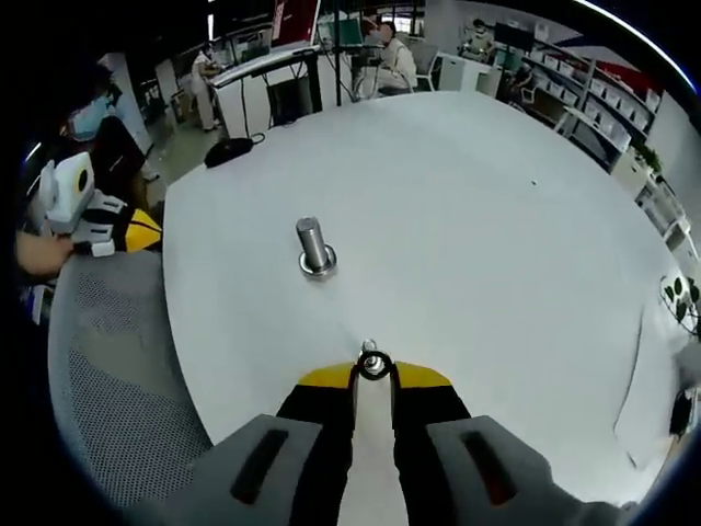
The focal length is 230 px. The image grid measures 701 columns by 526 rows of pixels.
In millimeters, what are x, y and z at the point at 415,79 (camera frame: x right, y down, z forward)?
(484, -1716, 1636)

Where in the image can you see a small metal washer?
(387,367)

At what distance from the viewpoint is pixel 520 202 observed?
0.972ft

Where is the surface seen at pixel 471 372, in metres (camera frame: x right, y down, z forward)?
(0.095, 0.098, 0.172)

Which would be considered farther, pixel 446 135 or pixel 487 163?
pixel 446 135

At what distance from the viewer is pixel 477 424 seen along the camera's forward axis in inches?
1.96

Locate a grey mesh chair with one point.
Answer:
(110,384)

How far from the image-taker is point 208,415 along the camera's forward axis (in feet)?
0.472

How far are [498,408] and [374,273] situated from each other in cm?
18.2

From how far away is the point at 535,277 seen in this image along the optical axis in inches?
8.73

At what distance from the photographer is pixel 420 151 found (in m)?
0.363

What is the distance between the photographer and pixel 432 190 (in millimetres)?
303

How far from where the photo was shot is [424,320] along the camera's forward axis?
202 millimetres

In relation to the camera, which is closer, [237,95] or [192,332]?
[192,332]

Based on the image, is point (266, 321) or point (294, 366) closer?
point (294, 366)

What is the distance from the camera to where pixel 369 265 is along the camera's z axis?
0.773 ft

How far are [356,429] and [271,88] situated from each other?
2019 mm

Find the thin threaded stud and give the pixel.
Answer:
[369, 349]

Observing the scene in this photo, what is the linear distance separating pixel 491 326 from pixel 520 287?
2.59 inches

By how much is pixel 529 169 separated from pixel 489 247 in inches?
11.03
